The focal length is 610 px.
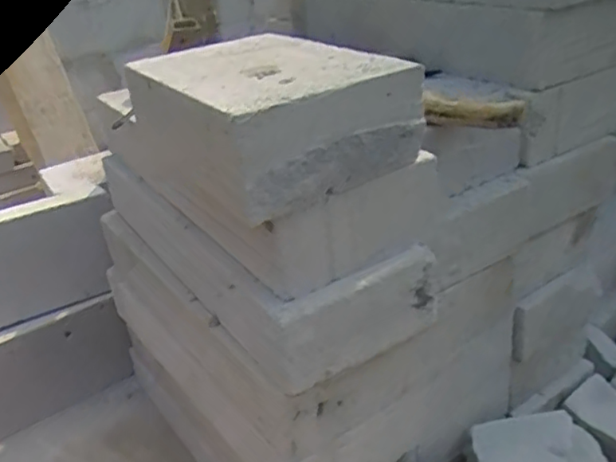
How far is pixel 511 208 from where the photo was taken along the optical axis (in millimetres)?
803

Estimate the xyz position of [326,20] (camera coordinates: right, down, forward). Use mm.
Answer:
(33, -377, 1088)

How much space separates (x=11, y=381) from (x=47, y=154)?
1.10m

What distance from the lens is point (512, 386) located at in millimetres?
947

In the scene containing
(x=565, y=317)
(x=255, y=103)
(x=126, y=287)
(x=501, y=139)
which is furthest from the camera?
(x=126, y=287)

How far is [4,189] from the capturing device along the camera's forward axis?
224.0cm

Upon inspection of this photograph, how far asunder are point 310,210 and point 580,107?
18.77 inches

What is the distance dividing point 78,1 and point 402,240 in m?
2.45

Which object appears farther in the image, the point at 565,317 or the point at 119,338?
the point at 119,338

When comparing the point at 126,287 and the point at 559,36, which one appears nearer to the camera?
the point at 559,36

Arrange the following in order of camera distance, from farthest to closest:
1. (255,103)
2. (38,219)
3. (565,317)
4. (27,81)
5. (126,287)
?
(27,81)
(38,219)
(126,287)
(565,317)
(255,103)

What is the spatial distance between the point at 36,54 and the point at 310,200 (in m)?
1.78

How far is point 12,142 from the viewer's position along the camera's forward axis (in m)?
2.28

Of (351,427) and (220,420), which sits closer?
(351,427)

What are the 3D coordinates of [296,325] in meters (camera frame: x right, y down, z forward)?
(-0.011, 0.089, 0.577)

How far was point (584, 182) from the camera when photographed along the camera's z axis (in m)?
0.88

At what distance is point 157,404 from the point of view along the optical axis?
1.21 m

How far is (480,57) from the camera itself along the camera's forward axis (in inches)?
32.54

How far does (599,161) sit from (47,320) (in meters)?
1.02

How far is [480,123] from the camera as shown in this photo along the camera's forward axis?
64.4 cm

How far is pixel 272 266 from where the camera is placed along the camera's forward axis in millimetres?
630

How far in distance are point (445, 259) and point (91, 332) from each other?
2.653 ft

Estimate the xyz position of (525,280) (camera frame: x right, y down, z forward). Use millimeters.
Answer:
(308, 71, 862)
